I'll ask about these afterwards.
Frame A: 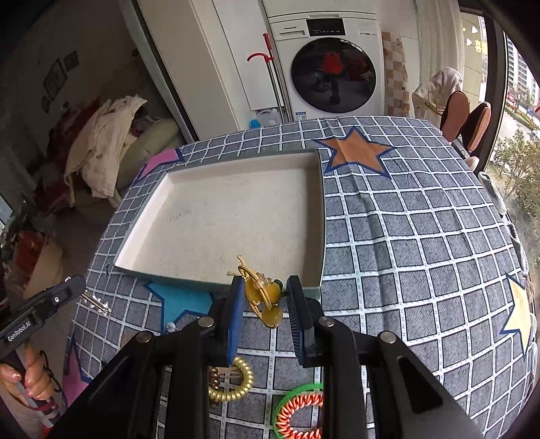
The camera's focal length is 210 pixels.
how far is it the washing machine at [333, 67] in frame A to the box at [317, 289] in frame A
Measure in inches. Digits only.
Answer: 47.9
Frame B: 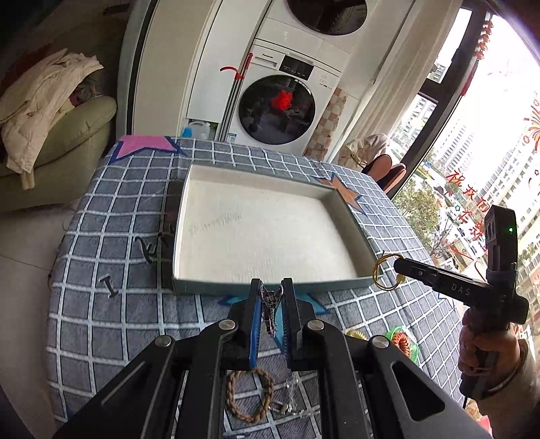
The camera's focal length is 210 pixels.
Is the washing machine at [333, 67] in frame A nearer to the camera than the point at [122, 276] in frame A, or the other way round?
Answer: point at [122, 276] in frame A
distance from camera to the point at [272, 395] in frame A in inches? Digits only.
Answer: 5.8
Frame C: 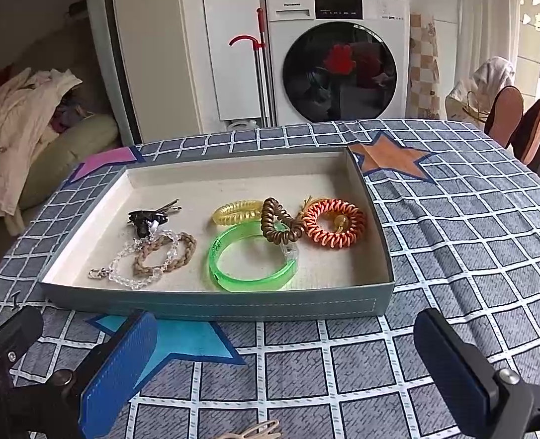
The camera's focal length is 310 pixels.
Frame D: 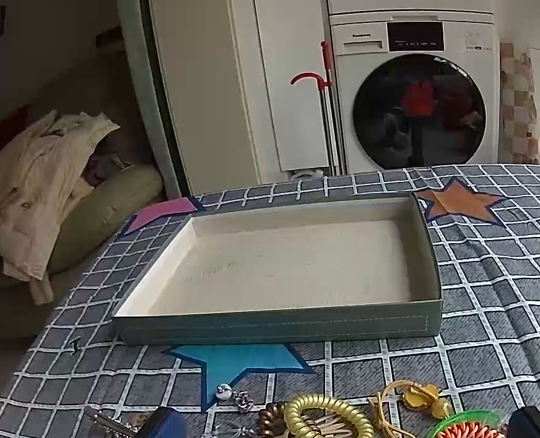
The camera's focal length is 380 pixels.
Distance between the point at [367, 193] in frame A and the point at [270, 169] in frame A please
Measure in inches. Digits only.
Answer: 6.3
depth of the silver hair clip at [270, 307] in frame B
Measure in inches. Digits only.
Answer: 5.0
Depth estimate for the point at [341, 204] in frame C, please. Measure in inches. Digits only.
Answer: 11.0
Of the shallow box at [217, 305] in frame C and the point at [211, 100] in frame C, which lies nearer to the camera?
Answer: shallow box at [217, 305] in frame C
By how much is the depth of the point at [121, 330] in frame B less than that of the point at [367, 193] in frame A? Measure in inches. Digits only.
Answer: 4.1
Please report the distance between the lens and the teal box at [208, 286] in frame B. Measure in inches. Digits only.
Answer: 7.8
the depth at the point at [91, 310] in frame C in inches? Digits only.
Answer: 8.8
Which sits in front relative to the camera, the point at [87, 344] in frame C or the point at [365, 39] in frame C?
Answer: point at [87, 344] in frame C
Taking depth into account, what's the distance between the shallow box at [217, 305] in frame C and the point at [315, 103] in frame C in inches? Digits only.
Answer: 48.4
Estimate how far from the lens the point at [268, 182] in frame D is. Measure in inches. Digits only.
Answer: 53.9
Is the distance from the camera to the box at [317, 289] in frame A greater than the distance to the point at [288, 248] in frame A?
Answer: no
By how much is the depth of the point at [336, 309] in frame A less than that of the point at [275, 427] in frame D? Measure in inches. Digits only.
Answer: 1.3
